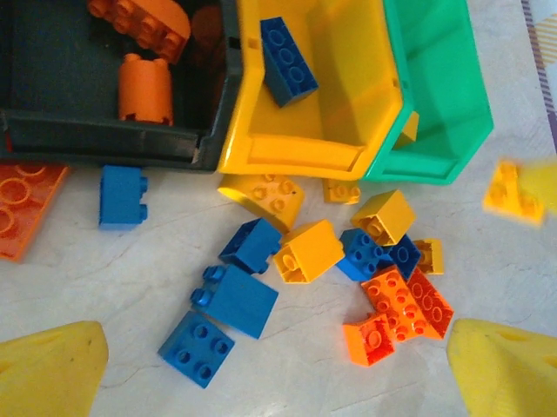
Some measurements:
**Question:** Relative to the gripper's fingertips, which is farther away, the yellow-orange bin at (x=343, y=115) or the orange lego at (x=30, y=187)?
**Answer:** the yellow-orange bin

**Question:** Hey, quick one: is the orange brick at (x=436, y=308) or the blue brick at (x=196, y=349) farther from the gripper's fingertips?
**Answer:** the orange brick

